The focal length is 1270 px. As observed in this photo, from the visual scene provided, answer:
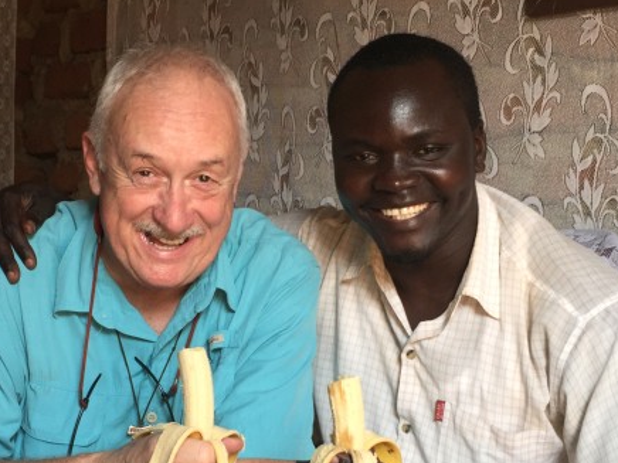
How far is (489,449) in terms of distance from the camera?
5.45 feet

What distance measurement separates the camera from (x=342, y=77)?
179 centimetres

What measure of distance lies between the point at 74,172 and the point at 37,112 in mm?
230

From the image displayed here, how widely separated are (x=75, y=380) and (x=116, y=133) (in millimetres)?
350

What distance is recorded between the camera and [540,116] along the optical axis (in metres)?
2.45

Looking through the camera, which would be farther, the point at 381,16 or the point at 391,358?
the point at 381,16

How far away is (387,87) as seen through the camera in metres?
1.72

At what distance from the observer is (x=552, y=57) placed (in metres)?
2.43

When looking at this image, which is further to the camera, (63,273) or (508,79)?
(508,79)

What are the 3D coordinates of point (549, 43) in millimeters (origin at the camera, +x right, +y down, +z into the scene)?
(445, -348, 2431)

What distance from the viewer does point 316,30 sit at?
290cm

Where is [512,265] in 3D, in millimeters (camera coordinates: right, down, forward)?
(264, 45, 1680)

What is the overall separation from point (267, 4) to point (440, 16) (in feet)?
1.84

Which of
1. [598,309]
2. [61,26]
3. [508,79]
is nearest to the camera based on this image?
[598,309]

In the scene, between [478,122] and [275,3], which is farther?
[275,3]

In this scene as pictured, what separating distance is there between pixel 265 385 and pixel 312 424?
14cm

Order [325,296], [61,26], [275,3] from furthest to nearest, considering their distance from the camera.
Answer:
[61,26] → [275,3] → [325,296]

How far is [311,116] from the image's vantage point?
2.91 m

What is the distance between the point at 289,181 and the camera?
2.94 meters

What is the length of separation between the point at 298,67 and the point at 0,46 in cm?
111

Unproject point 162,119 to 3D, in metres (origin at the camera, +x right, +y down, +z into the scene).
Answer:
(-0.20, -0.15, 1.70)

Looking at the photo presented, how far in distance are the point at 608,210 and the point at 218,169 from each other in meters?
0.91

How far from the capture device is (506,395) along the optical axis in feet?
5.39
